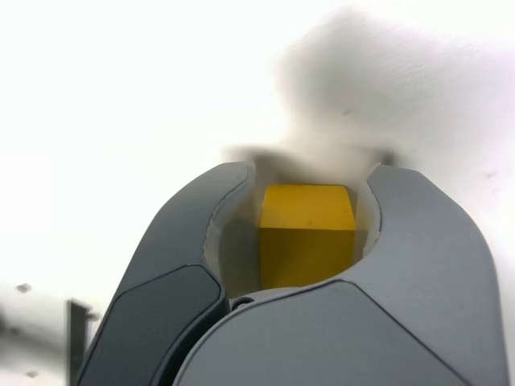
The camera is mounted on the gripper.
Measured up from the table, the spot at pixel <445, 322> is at 4.3 in.
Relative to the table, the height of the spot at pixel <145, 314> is 4.4 in.
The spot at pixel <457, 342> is 4.4 in above the table.
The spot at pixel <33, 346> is 0.0 in above the table.
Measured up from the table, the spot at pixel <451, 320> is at 4.3 in.
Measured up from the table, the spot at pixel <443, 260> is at 3.7 in.
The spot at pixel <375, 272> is 3.9 in above the table.
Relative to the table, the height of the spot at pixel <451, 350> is 4.5 in.
